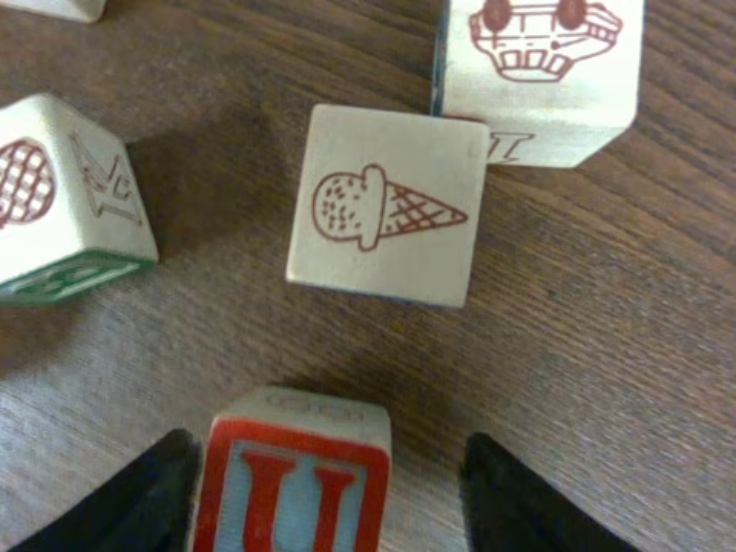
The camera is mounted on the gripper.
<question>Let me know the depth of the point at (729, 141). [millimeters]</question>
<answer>Around 116 mm.</answer>
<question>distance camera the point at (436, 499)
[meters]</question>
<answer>Around 0.112 m.</answer>
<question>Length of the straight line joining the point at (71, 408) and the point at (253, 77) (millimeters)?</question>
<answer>Around 92 mm.</answer>
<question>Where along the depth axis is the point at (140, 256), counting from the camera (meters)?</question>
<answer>Around 0.104 m.</answer>
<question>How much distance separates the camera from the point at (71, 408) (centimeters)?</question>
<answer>Around 11.4 cm.</answer>
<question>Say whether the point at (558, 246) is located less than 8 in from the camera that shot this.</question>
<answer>Yes.</answer>
